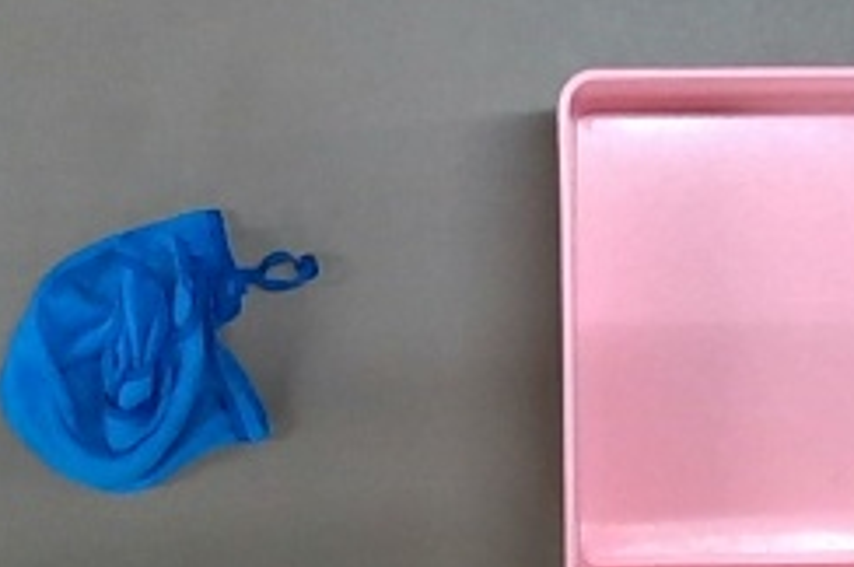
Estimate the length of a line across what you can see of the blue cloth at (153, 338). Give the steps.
Physical span ≈ 12.5 cm
Edges: (109, 488), (190, 216)
Apparent span = √((190 - 109)² + (488 - 216)²) = 284 px
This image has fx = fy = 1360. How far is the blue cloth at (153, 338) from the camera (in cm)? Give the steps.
Depth = focal length × physical span / apparent span = 1360 × 12.5 / 284 = 59.9 cm
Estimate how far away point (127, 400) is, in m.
0.590
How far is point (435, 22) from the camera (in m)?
0.617
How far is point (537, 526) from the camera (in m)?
0.639
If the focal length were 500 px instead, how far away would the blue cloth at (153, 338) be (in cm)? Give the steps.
Depth = focal length × physical span / apparent span = 500 × 12.5 / 284 = 22.0 cm
